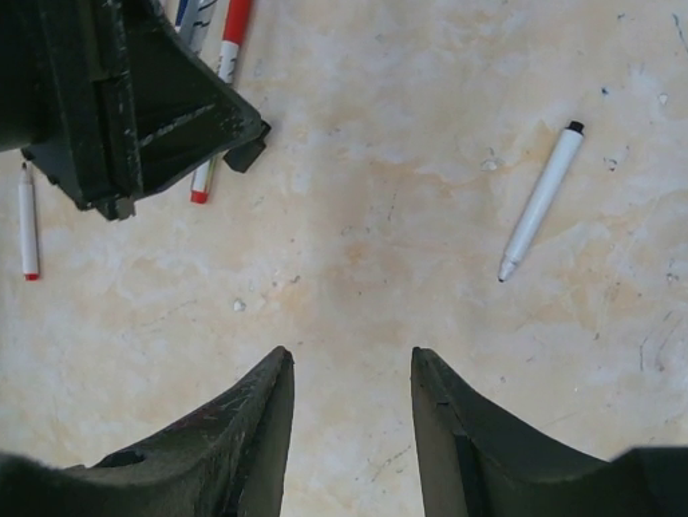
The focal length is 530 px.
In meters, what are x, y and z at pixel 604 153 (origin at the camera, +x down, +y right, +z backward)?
(-0.051, 0.125, -0.249)

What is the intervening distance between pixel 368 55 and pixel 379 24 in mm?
17

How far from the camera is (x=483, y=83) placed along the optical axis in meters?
0.273

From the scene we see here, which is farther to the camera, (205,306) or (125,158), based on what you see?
(205,306)

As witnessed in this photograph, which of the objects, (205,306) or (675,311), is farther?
(205,306)

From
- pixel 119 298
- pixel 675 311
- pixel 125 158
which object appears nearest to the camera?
pixel 125 158

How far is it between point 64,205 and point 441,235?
0.278 meters

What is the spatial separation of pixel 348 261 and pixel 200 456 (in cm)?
22.8

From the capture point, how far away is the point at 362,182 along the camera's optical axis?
0.978 ft

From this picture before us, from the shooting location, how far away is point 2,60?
0.154 meters

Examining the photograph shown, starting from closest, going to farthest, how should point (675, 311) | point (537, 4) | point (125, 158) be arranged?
point (125, 158), point (675, 311), point (537, 4)

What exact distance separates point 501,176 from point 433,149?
0.039 m

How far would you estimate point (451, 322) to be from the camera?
27.5 centimetres

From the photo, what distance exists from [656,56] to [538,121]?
0.058 metres

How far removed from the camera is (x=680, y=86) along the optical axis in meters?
0.237

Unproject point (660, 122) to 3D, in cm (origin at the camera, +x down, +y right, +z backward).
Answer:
(-6.3, 14.8, -23.9)

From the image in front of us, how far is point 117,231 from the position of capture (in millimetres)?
369

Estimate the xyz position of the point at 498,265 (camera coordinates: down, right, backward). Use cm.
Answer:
(0.4, 8.0, -26.7)

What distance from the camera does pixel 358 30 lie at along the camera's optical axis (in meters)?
0.302

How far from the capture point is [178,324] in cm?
34.6

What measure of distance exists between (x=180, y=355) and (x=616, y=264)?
26.5 cm

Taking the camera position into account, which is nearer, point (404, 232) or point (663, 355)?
point (663, 355)

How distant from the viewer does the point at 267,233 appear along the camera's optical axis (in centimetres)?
32.2
